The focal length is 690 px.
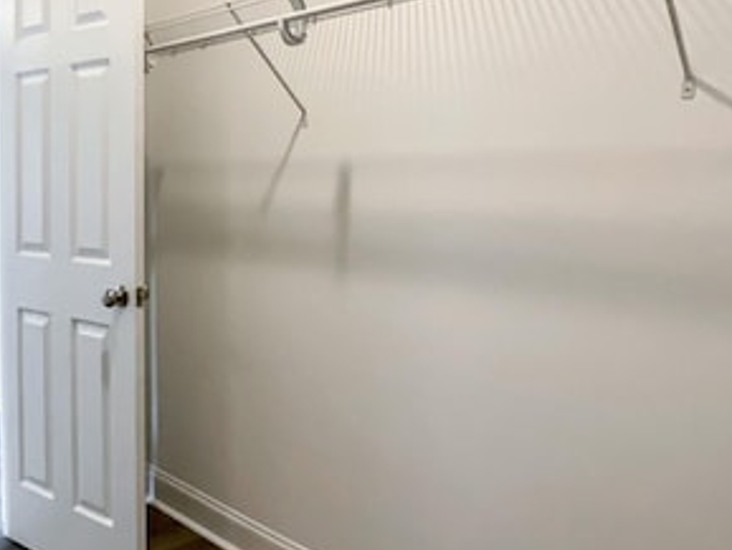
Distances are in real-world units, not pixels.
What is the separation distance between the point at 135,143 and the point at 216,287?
70 centimetres

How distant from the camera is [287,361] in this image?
91.4 inches

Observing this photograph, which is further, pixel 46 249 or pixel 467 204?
pixel 46 249

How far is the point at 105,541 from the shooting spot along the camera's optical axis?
89.1 inches

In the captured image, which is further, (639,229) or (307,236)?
(307,236)

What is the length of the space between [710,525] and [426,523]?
0.72 metres

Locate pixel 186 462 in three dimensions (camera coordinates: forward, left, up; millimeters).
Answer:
(2755, 707, -697)

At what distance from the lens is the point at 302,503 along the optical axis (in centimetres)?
237

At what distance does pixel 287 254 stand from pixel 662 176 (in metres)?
1.16

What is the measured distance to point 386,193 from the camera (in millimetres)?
1962

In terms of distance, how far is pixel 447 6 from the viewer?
1735 millimetres

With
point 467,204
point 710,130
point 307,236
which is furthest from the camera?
point 307,236

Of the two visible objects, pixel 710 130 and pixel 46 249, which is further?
pixel 46 249

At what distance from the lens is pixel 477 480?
1933mm

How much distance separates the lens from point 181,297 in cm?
265

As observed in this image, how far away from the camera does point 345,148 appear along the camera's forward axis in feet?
6.66

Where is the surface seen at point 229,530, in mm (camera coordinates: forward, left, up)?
(2610, 504, -883)

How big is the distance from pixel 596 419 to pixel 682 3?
932 mm

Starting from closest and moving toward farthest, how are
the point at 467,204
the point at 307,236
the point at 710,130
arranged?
the point at 710,130 → the point at 467,204 → the point at 307,236

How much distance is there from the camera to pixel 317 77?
2058 mm

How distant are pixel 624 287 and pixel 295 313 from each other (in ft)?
3.40

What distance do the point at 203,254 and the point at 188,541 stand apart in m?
1.04

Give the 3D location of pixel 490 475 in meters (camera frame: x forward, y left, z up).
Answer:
(1.91, -0.30, -0.48)
